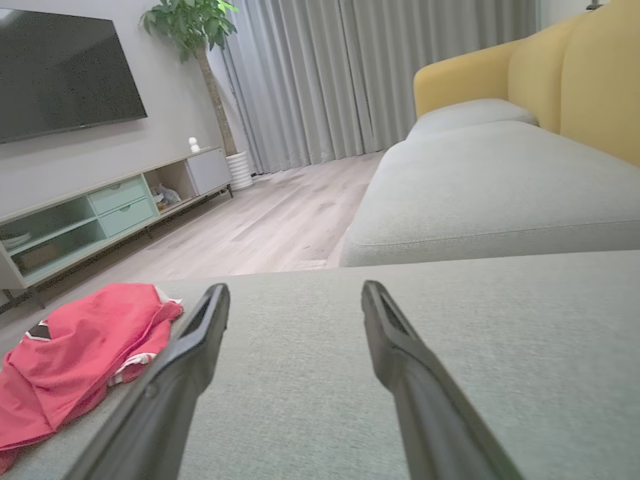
### So how far is the spot at [239, 228] from the spot at [526, 23], in cm? Answer in a sentence.
Going straight from the spot at [239, 228] to the spot at [526, 23] covers 291 centimetres.

### Of the spot at [285, 170] and the spot at [125, 383], which one is farther from the camera? Answer in a sentence.
Checking the spot at [125, 383] against the spot at [285, 170], the farther from the camera turns out to be the spot at [285, 170].

### Give the depth of the spot at [48, 59] relative to the camera. (Unit: cm) Answer in a sentence.
The z-distance from the camera to the spot at [48, 59] is 192 centimetres.

### Depth estimate for the spot at [239, 228], please. (Unit: cm) Answer in a sentence.
The spot at [239, 228] sits 213 centimetres from the camera.

### What depth does the camera see the spot at [526, 23] at, in cm? Answer in a sentence.
From where the picture was taken, the spot at [526, 23] is about 292 centimetres away.

